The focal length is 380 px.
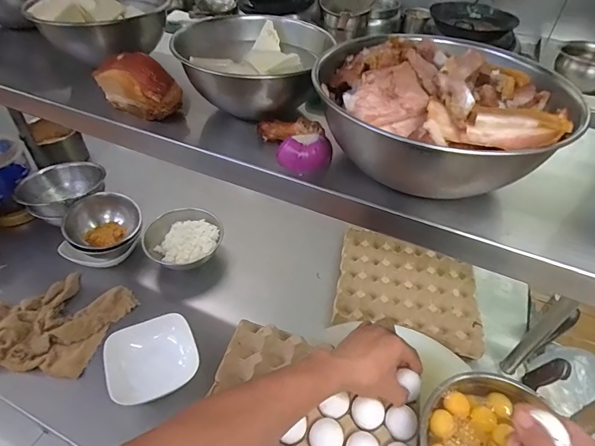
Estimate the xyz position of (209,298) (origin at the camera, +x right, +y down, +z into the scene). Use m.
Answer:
(-0.197, 0.170, 0.858)

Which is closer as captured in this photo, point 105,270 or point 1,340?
point 1,340

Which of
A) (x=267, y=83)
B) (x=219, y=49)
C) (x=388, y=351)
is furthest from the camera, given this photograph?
(x=388, y=351)

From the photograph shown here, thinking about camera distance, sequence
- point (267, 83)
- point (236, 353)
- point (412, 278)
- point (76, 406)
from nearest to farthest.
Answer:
point (267, 83)
point (236, 353)
point (76, 406)
point (412, 278)

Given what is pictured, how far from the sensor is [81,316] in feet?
2.526

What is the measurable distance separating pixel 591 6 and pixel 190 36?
264.1 cm

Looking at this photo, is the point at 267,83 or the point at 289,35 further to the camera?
the point at 289,35

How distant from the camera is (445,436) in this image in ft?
1.483

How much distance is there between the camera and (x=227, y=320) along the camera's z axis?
2.777 ft

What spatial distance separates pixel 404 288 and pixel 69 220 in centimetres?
75.6

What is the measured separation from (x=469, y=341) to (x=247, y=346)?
0.431 m

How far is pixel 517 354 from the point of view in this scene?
68.2 cm

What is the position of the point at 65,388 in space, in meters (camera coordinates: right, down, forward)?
(-0.405, 0.289, 0.668)

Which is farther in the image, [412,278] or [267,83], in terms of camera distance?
[412,278]

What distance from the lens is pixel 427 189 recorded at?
341 mm

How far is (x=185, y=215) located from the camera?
0.907 meters

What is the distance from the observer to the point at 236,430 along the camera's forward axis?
35.8 cm

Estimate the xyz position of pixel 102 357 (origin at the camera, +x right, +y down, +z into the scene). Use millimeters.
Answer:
(-355, 245, 697)

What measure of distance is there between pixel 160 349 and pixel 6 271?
0.490m

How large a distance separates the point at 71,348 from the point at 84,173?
484 millimetres

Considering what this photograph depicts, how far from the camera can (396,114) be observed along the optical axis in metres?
0.284

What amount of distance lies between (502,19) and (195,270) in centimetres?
219.6

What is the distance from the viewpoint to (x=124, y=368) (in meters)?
0.682
